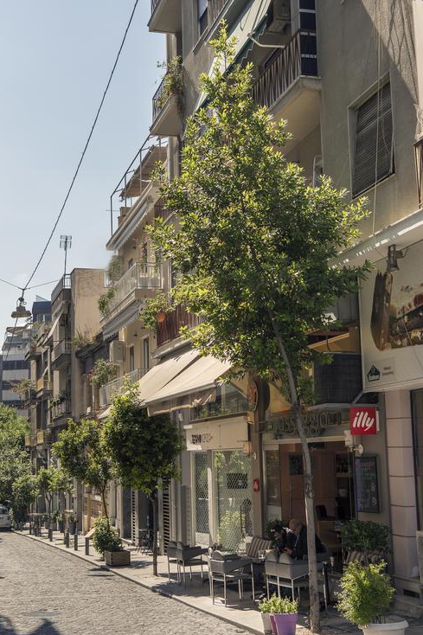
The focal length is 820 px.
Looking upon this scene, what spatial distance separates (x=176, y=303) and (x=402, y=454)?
14.4 ft

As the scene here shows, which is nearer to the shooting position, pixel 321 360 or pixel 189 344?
pixel 321 360

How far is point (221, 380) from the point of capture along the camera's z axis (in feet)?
47.8

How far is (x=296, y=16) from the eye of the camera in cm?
1622

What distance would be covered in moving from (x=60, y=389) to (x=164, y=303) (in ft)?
125

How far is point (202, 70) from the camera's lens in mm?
23812

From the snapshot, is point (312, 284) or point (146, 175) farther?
point (146, 175)

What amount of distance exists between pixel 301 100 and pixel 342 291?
5.51 metres

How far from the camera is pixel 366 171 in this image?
14322 millimetres

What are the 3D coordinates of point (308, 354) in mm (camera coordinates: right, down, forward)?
(1489, 565, 12548)

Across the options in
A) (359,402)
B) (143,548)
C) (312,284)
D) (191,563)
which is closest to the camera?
(312,284)

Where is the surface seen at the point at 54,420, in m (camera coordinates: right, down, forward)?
(-10.39, 6.76, 53.81)

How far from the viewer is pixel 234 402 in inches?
837

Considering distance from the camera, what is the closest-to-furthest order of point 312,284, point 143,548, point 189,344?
point 312,284
point 189,344
point 143,548

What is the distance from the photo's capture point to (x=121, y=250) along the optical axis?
36.9 meters

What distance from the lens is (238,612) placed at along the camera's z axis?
13600 millimetres

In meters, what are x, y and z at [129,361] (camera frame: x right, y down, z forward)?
(-3.54, 1.88, 35.12)

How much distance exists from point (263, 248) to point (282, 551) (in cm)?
541

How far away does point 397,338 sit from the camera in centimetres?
1303

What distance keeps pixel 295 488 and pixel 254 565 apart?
334 cm

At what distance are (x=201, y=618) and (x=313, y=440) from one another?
4.41 meters

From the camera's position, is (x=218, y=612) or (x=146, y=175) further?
(x=146, y=175)

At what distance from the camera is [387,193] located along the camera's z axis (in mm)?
13493
